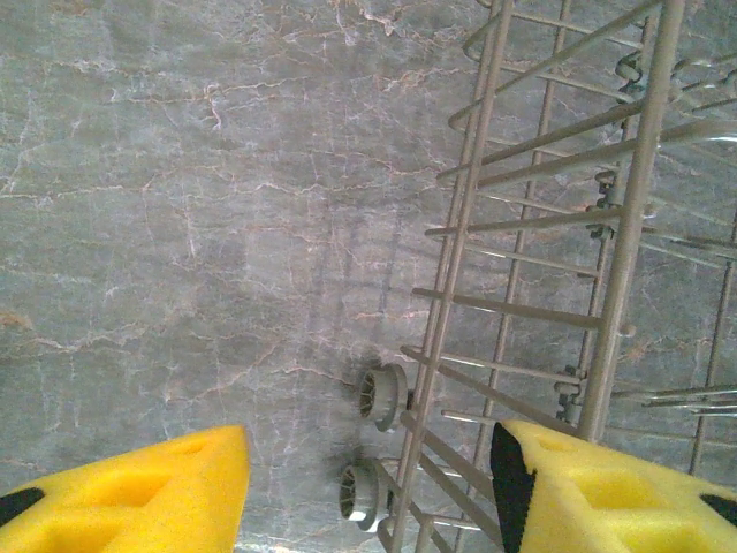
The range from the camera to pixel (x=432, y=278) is 27.0 cm.
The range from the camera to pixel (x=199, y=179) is 22.8 cm.
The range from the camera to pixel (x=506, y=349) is 28.8 cm.
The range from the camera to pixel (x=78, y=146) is 21.1 cm.
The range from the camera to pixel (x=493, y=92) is 18.5 cm.
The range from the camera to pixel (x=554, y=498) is 6.2 cm.
